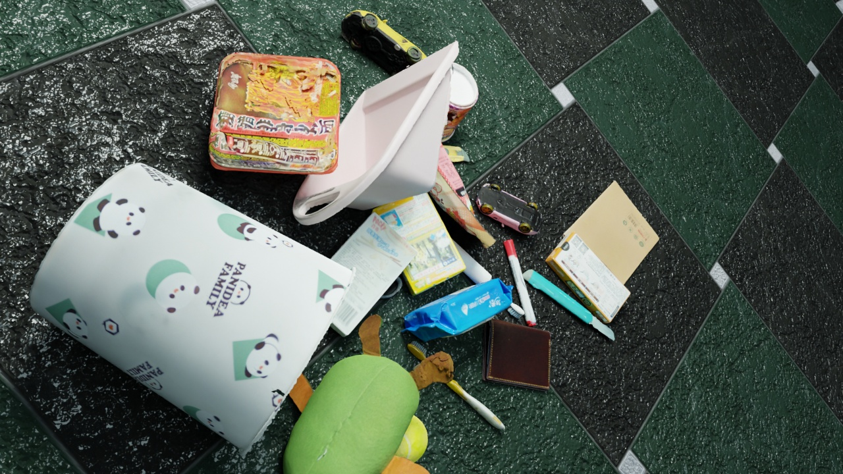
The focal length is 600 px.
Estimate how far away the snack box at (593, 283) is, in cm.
105.0
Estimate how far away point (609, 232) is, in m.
1.13
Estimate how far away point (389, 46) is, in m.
0.96
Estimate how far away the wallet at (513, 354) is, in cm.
93.3
